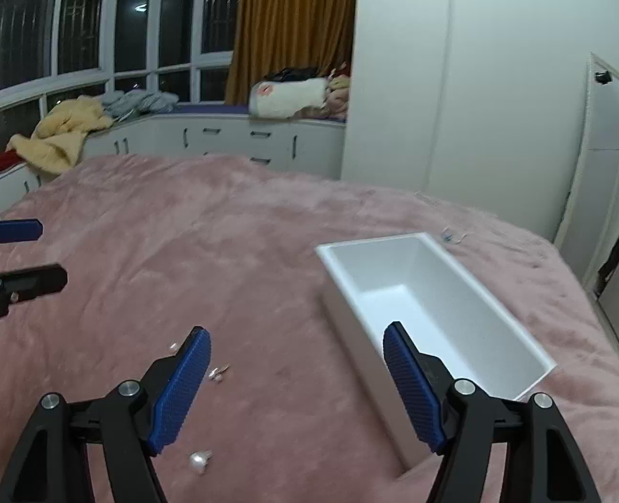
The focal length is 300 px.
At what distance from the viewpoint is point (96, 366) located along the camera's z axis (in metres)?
0.27

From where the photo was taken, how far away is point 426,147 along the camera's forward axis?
1.16m

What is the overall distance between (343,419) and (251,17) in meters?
2.37

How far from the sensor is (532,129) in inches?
38.67

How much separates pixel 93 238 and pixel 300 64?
6.485 feet

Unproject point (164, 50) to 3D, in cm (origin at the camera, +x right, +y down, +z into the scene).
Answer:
(-136.2, -192.6, 207.3)

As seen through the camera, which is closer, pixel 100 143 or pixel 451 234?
pixel 451 234

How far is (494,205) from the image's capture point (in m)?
1.23

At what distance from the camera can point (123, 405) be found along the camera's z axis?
0.191 feet

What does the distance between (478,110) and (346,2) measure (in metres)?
1.19

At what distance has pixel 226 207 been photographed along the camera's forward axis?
0.61 metres

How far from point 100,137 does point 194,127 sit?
2.098 feet

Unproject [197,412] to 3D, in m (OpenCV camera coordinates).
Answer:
(-0.119, 0.174, 0.268)

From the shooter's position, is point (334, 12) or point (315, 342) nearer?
point (315, 342)

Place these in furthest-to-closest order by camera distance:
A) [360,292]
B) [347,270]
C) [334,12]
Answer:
[334,12] > [360,292] > [347,270]

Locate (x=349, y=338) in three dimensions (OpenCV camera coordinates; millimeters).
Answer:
(49, 105, 341)

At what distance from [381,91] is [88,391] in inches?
51.28

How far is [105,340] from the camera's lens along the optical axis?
0.30 m

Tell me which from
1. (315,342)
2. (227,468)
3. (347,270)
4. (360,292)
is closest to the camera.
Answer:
(227,468)

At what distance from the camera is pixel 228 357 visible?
333 mm

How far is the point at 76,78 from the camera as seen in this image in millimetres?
1398

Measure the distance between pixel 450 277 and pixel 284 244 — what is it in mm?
295

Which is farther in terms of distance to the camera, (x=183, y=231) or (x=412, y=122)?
(x=412, y=122)
